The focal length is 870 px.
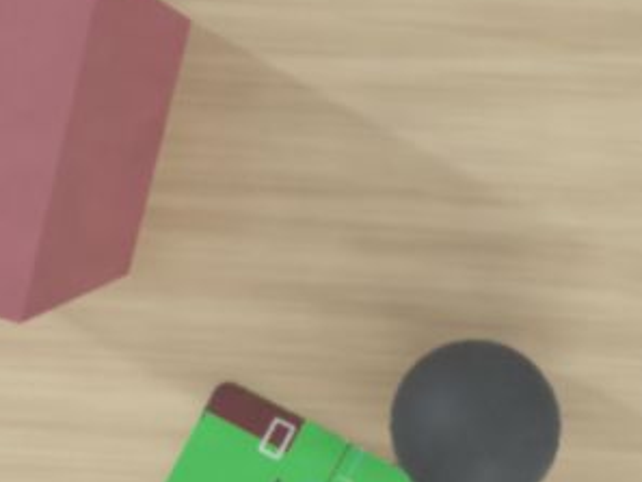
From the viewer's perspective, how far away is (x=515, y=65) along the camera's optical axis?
0.515ft

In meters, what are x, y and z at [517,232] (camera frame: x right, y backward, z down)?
(0.037, -0.160, -0.002)

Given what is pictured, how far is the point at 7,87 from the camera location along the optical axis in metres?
0.116

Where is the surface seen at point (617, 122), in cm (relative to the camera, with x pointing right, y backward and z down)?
(5.4, -15.7, -2.2)

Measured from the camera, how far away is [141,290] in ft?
0.548

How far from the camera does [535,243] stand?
16.0 centimetres

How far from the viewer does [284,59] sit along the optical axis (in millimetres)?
160

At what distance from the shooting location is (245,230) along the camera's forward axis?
0.164 meters

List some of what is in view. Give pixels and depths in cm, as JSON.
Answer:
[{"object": "ball", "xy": [474, 424], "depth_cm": 13.5}]

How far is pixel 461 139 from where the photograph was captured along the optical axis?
15.9cm

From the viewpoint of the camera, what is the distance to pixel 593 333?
6.33 inches
